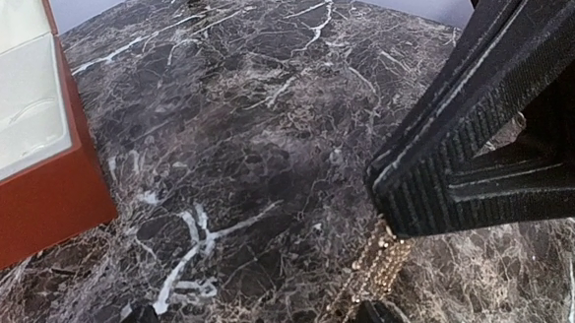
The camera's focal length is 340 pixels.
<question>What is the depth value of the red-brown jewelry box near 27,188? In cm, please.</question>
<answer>Approximately 14.1 cm.</answer>
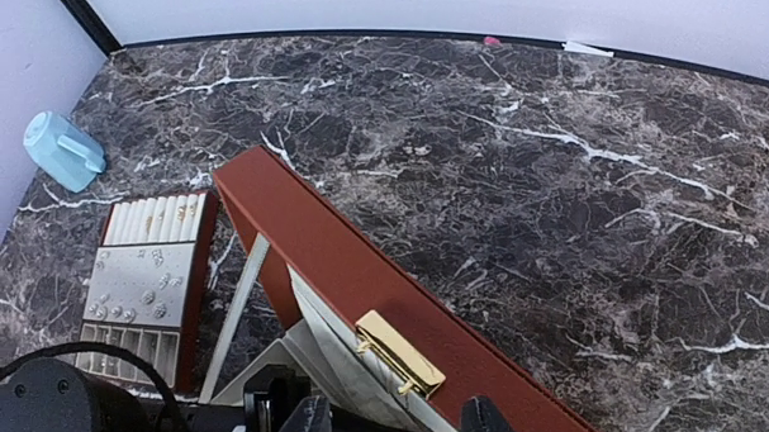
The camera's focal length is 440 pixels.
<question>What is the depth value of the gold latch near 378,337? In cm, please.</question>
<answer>Approximately 13.5 cm.</answer>
